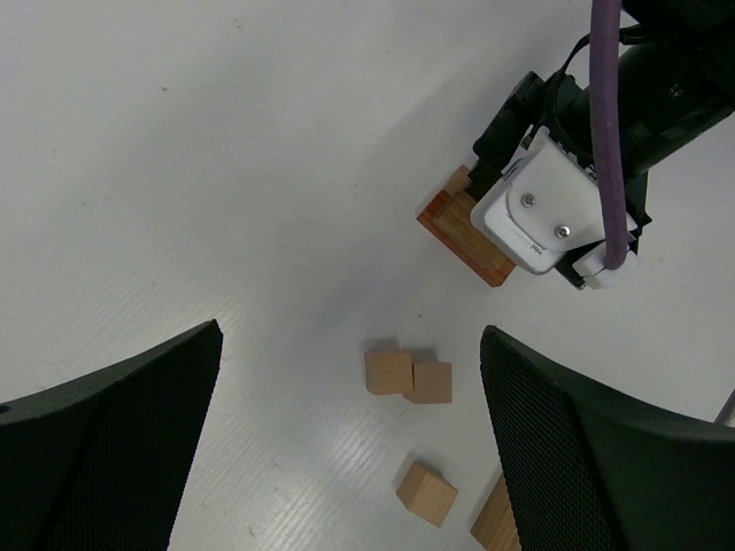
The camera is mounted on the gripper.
side-to-side offset of the reddish-brown block at pixel (388, 370) from fingertips
[centimeters] Round it. Use signs: + is right. +2
Please report the distance between the lens and the reddish-brown block at pixel (388, 370). [centimeters] Round it. 33
